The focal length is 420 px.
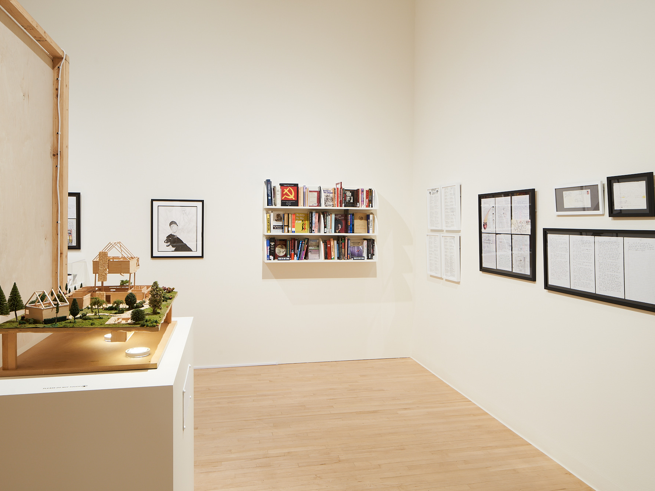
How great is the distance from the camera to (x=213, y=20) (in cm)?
435

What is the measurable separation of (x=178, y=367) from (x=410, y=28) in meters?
4.68

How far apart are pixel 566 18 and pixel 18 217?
11.1 feet

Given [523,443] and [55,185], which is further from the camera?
[523,443]

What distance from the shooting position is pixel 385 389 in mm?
3828

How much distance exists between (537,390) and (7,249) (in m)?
3.23

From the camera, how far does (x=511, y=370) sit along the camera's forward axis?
3127 millimetres

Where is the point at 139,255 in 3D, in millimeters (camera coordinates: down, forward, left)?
(102, 4239, 1910)

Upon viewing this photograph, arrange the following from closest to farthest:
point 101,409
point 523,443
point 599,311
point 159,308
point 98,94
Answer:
1. point 101,409
2. point 159,308
3. point 599,311
4. point 523,443
5. point 98,94

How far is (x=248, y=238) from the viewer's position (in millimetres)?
4465

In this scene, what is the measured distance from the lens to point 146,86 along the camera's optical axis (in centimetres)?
423

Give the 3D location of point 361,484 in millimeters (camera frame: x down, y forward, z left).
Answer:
(1373, 2386, -195)

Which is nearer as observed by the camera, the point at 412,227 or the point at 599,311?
the point at 599,311

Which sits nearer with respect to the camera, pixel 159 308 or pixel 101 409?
pixel 101 409

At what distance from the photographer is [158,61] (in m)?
4.25

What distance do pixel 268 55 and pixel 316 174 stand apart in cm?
137

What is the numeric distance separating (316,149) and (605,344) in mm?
3256

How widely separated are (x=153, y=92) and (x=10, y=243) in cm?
278

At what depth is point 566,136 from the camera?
104 inches

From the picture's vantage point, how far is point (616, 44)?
231 cm

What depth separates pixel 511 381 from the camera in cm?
312

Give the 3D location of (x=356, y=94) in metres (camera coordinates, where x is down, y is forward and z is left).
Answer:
(-1.71, 4.71, -0.34)

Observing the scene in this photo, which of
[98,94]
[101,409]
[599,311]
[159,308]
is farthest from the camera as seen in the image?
[98,94]
